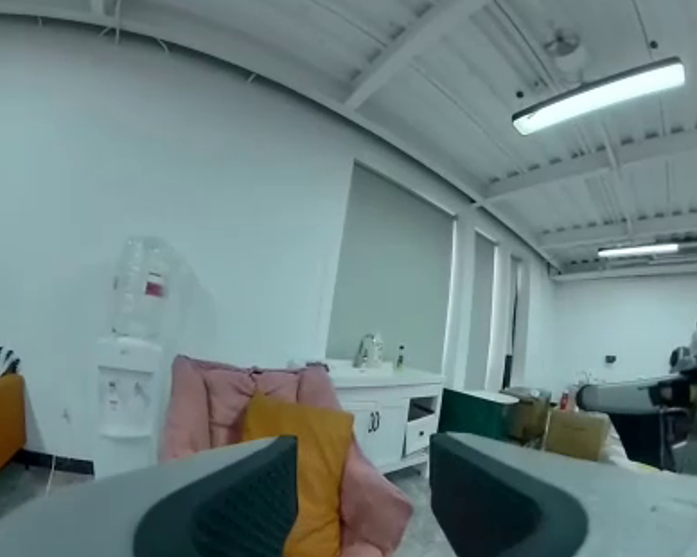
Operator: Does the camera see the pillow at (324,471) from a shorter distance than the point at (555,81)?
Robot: Yes
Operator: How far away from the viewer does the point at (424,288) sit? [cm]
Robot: 267.3 cm
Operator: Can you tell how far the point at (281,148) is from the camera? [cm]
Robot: 186.8 cm
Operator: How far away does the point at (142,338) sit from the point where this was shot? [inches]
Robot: 43.1 in
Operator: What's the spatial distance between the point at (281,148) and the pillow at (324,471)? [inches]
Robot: 77.2 in
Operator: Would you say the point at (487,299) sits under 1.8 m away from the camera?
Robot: No
